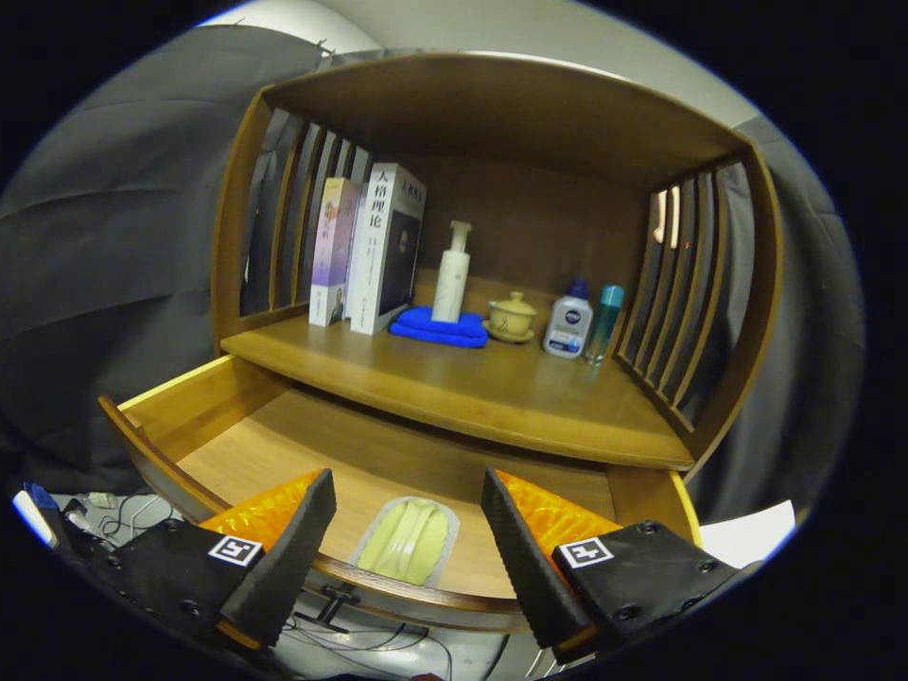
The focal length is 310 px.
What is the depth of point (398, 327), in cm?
42.3
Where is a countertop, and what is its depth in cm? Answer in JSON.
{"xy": [466, 396], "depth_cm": 28.2}
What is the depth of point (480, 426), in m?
0.237
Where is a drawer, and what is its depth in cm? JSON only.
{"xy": [260, 445], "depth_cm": 30.8}
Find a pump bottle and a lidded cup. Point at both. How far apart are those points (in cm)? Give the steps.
Pump bottle: at (452, 274), depth ≈ 44.4 cm
Lidded cup: at (512, 317), depth ≈ 44.0 cm
Difference across the image ≈ 11.4 cm
Depth difference = 44.4 − 44.0 = 0.4 cm
Straight-line distance = √(difference across the image² + depth difference²) = √(11.4² + 0.4²) = 11.4 cm
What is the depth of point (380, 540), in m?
0.211
